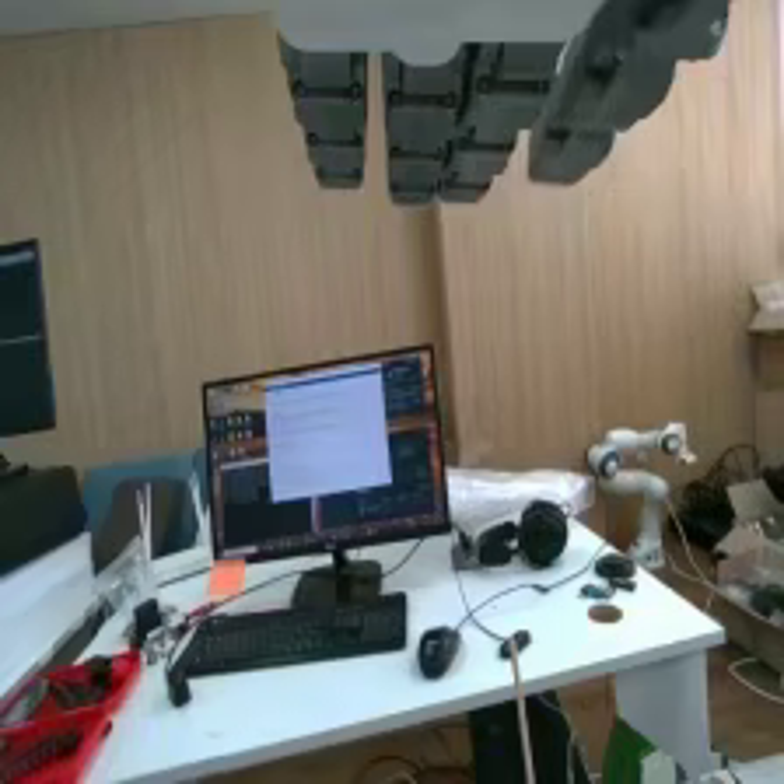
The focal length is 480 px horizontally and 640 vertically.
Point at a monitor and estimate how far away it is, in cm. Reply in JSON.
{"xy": [327, 449], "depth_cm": 108.7}
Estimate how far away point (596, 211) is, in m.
2.75
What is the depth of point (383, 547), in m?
1.27
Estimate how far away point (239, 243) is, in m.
2.67
